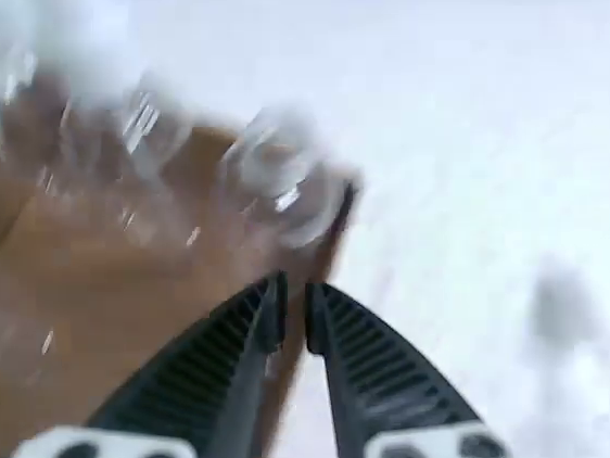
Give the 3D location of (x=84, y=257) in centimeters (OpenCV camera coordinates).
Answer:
(-11.3, 1.5, 25.6)

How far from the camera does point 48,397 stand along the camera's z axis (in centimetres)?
23.0

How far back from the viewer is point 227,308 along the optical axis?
121 millimetres

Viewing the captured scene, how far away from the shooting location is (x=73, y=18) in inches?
12.64

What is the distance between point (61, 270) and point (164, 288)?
0.172 feet

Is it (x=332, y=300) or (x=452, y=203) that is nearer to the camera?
(x=332, y=300)

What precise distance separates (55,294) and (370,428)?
213mm

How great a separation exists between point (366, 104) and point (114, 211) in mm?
159

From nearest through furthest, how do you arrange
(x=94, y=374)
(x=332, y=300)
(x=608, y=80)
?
(x=332, y=300)
(x=94, y=374)
(x=608, y=80)

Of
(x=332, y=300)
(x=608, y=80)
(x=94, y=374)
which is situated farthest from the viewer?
(x=608, y=80)

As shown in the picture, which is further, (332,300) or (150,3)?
(150,3)

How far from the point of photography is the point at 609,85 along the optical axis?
1.036ft

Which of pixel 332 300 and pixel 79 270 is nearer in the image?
pixel 332 300

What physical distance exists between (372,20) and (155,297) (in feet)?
0.752

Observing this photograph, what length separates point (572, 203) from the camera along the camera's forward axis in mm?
277

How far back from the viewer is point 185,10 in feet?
1.079

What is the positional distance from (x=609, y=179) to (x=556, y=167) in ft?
0.106

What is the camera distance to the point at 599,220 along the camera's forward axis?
0.274m

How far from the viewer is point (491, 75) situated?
31.5 centimetres

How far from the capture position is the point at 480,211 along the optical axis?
27.3 cm

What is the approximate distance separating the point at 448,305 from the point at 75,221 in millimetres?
200

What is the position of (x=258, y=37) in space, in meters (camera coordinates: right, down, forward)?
(-0.030, -0.125, 0.322)

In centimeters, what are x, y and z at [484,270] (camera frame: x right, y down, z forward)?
(9.6, 2.2, 25.8)
